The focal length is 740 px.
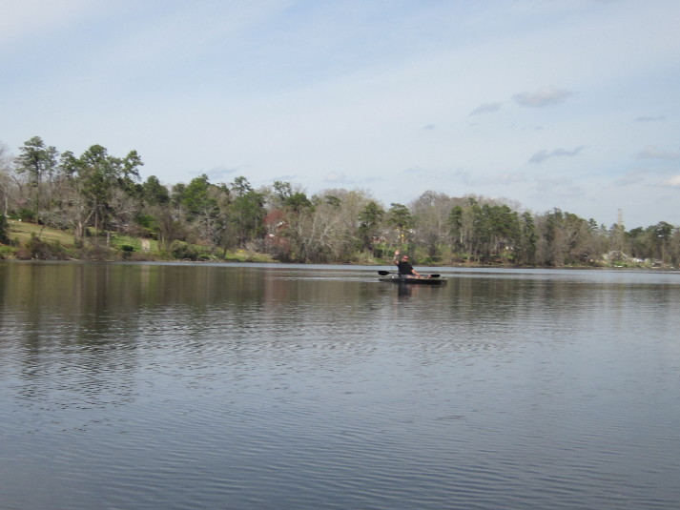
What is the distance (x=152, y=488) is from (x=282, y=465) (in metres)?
2.07

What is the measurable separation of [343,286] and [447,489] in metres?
49.7

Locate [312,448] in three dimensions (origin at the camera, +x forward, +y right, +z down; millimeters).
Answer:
(11745, -446, 3141)

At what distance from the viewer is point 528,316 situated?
121ft

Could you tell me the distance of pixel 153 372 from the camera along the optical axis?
17857 mm

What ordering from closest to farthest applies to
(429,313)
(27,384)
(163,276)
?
(27,384), (429,313), (163,276)

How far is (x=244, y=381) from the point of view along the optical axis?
17.1 meters

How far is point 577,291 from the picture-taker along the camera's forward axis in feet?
206

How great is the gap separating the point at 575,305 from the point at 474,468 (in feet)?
119

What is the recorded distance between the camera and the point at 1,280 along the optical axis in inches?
1979

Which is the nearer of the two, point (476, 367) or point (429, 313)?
point (476, 367)

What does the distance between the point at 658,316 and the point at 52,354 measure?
31.2 m

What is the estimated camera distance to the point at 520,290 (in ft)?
198

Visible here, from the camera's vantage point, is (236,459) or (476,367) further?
(476,367)

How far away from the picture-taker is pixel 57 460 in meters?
10.5

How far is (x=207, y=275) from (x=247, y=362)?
172ft

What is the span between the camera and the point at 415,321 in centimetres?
3238

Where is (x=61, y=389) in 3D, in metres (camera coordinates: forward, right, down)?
(15.52, -6.05, 2.92)

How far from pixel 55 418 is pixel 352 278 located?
2501 inches

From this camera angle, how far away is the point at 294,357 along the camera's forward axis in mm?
21274

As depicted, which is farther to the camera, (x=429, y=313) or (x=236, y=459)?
(x=429, y=313)

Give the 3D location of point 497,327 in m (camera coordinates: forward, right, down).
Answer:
(31.01, 6.56, 3.06)

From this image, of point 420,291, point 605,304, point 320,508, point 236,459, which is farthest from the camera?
point 420,291
